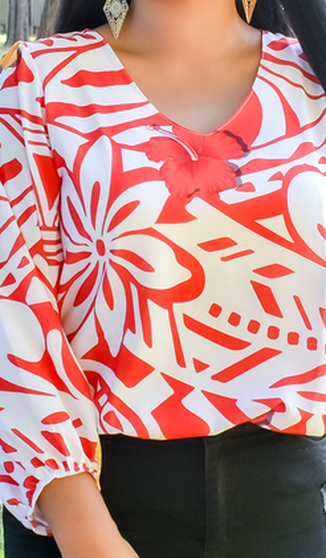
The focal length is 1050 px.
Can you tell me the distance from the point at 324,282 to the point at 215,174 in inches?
10.3

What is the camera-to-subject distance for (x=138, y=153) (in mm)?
1748

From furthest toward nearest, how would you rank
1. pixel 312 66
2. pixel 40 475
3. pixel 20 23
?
pixel 20 23 > pixel 312 66 > pixel 40 475

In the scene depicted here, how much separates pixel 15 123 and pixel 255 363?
0.56 meters

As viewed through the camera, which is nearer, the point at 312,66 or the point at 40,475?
the point at 40,475

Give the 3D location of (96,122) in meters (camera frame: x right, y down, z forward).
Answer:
(-0.11, -0.26, 1.78)

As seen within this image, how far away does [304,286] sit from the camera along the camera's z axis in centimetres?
176

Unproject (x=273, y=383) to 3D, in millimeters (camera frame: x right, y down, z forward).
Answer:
(180, 170, 1717)

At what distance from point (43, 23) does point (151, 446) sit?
1.09 meters

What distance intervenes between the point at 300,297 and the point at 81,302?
1.20ft

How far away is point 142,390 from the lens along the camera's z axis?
5.46ft

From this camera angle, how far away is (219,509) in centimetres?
166

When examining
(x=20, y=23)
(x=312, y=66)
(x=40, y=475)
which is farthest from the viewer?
(x=20, y=23)

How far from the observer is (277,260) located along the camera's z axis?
1.74 metres

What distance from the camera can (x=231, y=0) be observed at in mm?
2119

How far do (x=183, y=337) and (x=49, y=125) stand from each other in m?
0.42

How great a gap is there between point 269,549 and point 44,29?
1174 millimetres

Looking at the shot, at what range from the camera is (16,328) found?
1648mm

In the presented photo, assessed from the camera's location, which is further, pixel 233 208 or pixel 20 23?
pixel 20 23

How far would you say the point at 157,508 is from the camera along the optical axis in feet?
5.42

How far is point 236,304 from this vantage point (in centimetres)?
172

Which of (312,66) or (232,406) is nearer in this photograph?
(232,406)

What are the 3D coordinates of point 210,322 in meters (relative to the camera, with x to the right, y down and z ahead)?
(0.08, 0.07, 1.71)
